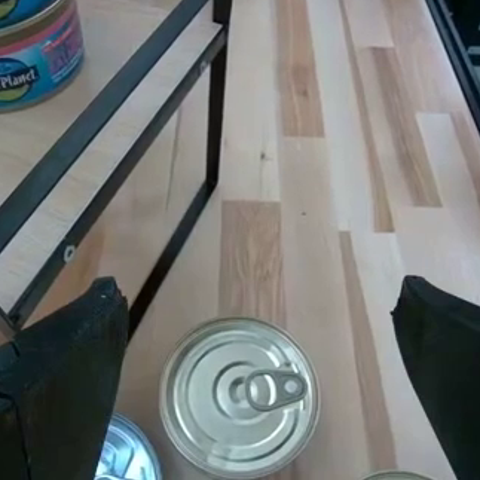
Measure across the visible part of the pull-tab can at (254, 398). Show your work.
Real span ≈ 8.6 cm
Opposite edges: (161, 398), (318, 398)
Span in the image = 318 − 161 = 157 px
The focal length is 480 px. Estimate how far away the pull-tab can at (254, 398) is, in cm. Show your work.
Distance from the camera = focal length × real span / span in the image = 480 × 8.6 / 157 = 26.3 cm
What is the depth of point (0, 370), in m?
0.07
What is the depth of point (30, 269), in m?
0.18
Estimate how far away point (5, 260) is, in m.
0.18
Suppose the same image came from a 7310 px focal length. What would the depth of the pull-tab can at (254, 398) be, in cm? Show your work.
Distance from the camera = focal length × real span / span in the image = 7310 × 8.6 / 157 = 400.4 cm
